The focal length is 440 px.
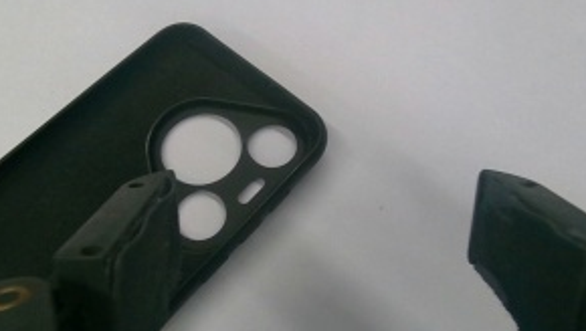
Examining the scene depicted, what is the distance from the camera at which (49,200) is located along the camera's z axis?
145 mm

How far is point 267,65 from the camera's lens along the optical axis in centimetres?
17.2

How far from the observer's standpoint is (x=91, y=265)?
0.063 m

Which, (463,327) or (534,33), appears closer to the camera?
(463,327)

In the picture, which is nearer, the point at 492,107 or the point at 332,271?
the point at 332,271

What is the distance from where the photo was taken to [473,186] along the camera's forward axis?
0.505 ft

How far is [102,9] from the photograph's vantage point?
7.15 inches

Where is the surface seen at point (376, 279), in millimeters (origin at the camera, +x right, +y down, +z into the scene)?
(27, 37, 141)

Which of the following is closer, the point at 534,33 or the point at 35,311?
the point at 35,311

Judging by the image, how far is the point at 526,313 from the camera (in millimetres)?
80

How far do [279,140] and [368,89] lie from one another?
0.132ft

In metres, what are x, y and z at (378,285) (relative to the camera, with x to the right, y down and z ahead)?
(0.027, 0.038, 0.140)

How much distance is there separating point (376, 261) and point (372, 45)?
8.7 centimetres

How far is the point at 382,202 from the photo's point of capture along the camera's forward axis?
0.151m

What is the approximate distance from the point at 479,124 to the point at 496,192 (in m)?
0.082

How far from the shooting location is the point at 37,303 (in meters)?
0.061

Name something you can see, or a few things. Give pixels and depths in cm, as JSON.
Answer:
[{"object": "case", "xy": [63, 192], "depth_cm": 14.6}]

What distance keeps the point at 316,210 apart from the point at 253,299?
1.40 inches
